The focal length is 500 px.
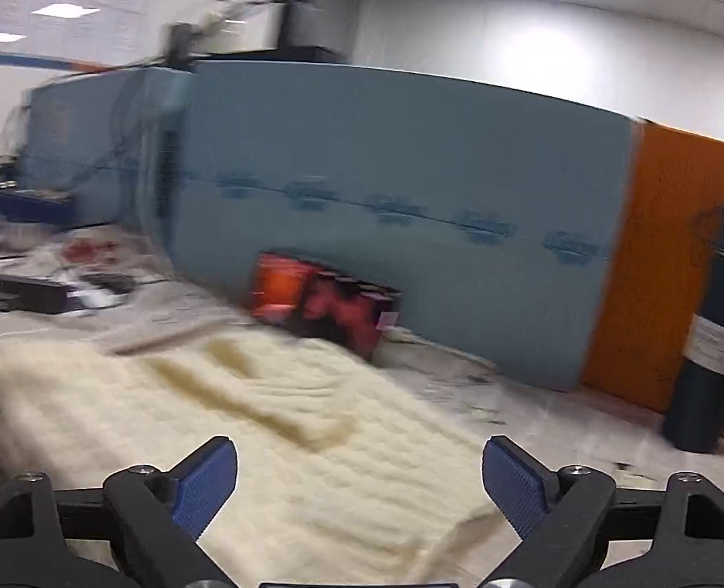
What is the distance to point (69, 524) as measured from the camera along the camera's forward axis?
7.3 cm

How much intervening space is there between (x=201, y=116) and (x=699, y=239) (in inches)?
21.59

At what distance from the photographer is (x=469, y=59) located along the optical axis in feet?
12.883

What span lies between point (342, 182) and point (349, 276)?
95 mm

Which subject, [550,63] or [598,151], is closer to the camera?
[598,151]

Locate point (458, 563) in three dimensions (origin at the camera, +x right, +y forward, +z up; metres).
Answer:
(0.046, 0.213, -0.126)

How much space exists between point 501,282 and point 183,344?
29.6 centimetres

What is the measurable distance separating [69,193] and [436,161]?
59.0cm

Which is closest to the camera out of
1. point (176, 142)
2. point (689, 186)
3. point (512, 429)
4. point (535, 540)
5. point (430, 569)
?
point (535, 540)

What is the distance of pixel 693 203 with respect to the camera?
42.6 centimetres

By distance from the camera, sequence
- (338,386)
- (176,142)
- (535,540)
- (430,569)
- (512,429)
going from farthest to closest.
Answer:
(176,142) > (512,429) > (338,386) > (430,569) > (535,540)

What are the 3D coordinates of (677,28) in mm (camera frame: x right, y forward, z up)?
(2490, 3063, 2150)

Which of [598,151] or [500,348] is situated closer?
[598,151]

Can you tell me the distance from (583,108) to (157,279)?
484mm

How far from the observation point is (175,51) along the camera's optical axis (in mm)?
670

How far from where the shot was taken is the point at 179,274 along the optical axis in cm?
57.9

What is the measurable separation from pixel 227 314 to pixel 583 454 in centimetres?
35.5

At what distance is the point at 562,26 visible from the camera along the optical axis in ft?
11.632

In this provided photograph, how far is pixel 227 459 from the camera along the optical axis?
0.116m

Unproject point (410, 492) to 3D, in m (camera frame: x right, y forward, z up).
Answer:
(0.024, 0.239, -0.098)

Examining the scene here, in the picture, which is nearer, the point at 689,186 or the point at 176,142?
the point at 689,186

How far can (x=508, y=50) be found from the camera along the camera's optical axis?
12.390 feet

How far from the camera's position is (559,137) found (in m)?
0.434
